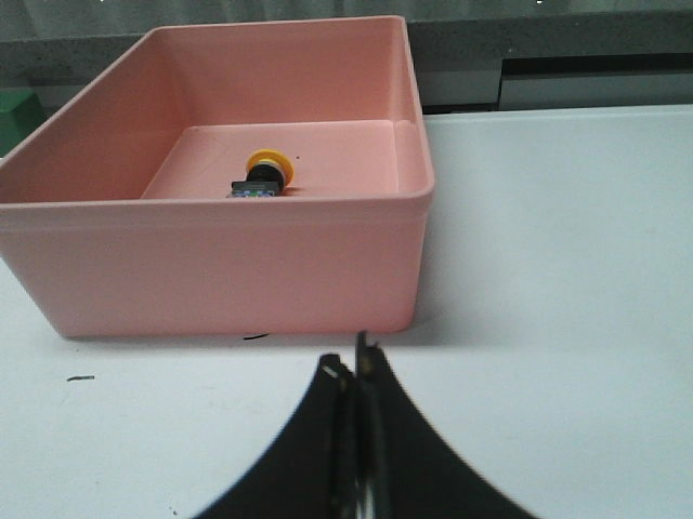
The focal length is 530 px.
The pink bin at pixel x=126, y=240 closer than 4 in to the fingertips? Answer: No
